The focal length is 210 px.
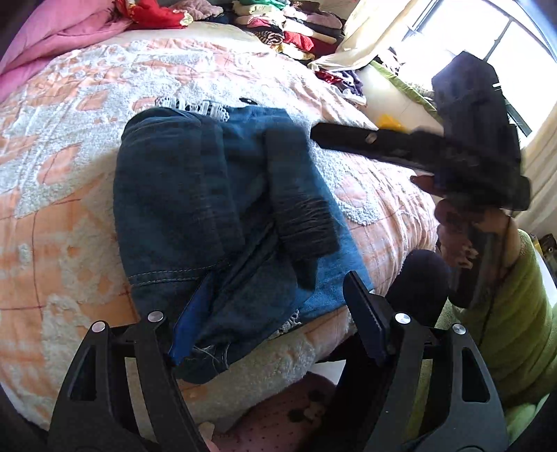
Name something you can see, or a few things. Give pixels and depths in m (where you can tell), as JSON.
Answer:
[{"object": "window", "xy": [515, 45]}, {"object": "peach-and-white patterned bedspread", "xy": [70, 209]}, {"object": "folded blue denim pants", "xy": [223, 223], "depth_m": 0.112}]

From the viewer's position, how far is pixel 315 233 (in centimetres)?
12.5

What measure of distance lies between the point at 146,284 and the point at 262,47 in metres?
1.025

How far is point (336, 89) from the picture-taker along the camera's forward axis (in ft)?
4.167

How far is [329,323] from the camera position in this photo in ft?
0.583

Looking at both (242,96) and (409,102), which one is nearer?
(242,96)

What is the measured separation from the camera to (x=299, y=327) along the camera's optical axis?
0.144 metres

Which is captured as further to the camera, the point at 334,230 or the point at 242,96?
the point at 242,96

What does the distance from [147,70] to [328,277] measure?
1.327 feet

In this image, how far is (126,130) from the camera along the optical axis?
121 mm

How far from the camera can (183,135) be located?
117 mm

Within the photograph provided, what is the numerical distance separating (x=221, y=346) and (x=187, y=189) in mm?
86

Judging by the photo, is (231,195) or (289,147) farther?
(289,147)

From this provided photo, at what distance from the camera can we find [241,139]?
0.138 m

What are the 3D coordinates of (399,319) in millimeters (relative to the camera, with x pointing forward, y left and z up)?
(68, -48, -38)

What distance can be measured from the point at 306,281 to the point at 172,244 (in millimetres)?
89

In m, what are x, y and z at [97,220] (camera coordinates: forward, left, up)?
(0.113, 0.128, 0.001)

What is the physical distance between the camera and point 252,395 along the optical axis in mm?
130
